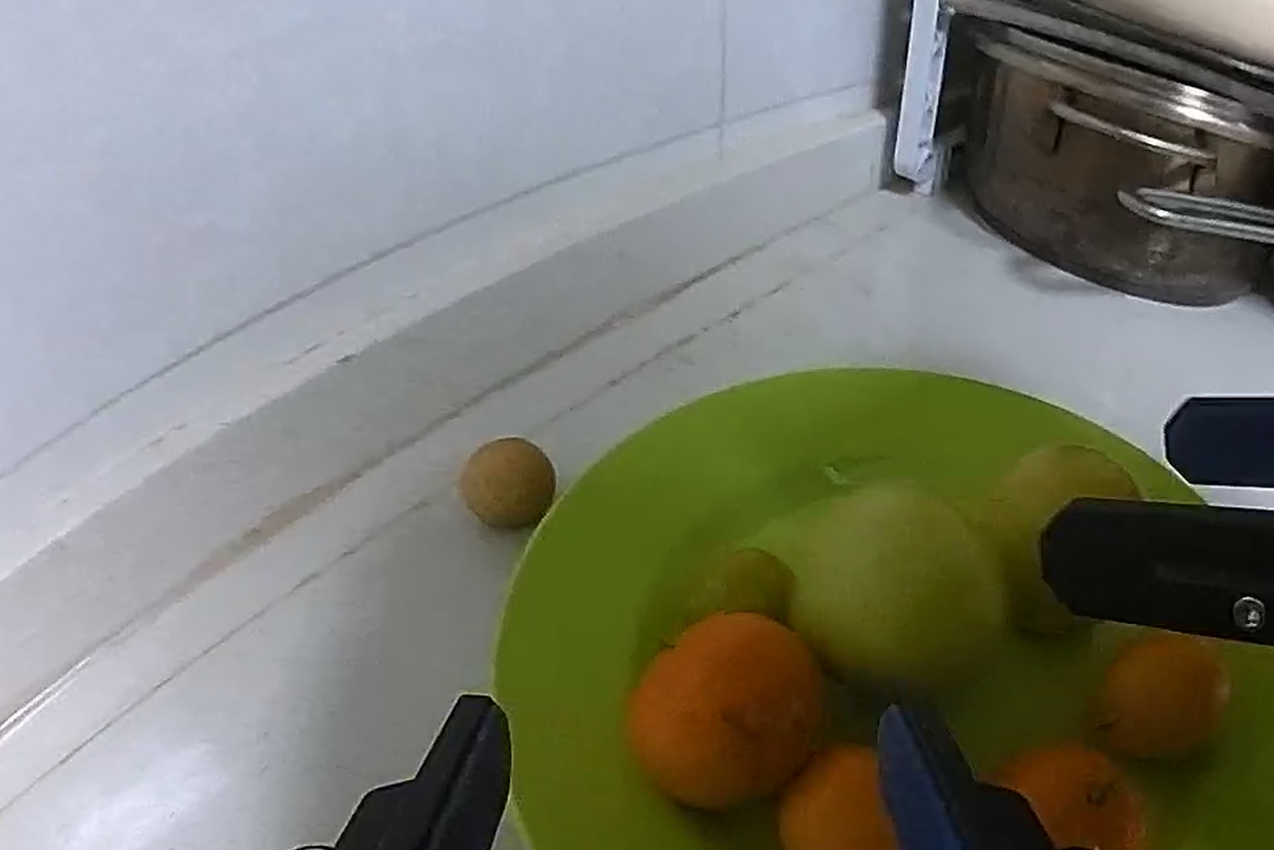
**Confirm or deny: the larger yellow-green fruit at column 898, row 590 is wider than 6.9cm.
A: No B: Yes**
A: No

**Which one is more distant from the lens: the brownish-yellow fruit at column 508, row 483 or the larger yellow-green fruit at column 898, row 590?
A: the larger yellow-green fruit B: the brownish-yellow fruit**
B: the brownish-yellow fruit

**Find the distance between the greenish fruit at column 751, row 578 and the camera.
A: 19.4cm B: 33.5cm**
A: 19.4cm

